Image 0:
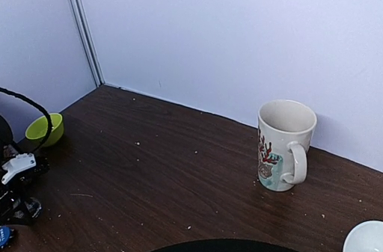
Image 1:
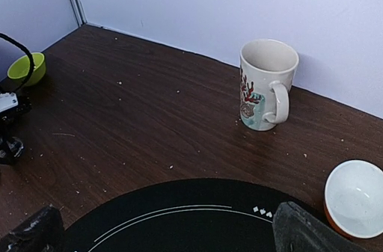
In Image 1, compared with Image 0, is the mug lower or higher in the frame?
higher
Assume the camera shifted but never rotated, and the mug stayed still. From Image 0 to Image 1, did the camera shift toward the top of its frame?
no
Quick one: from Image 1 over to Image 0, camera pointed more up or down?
up
